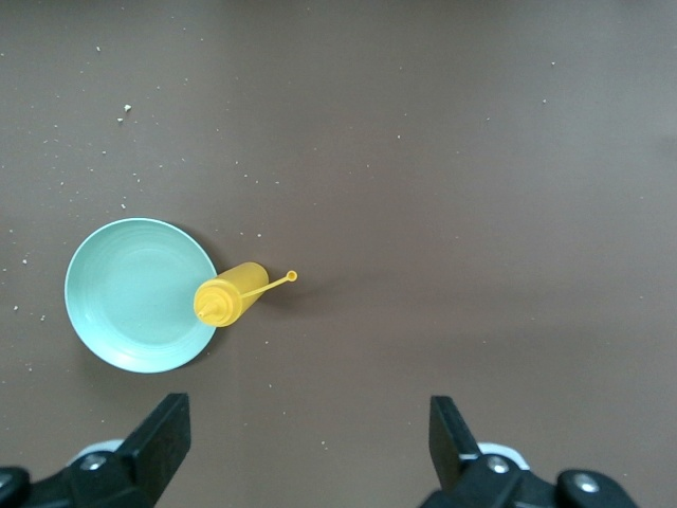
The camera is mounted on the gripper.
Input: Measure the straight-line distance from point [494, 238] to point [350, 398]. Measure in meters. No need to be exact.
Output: approximately 0.28m
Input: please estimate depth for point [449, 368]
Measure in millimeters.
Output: approximately 544mm
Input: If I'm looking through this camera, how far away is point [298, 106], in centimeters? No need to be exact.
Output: approximately 51cm
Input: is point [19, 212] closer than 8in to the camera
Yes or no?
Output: no
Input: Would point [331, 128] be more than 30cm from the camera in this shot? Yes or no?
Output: yes
